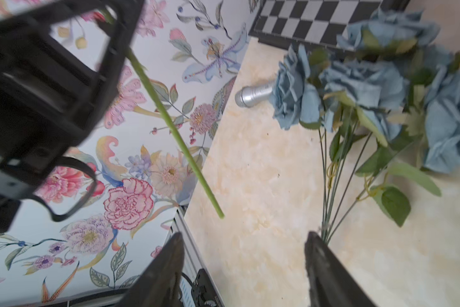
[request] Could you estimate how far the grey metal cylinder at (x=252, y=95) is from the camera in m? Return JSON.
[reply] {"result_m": 0.476}
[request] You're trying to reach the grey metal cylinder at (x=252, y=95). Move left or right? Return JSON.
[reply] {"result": "right"}
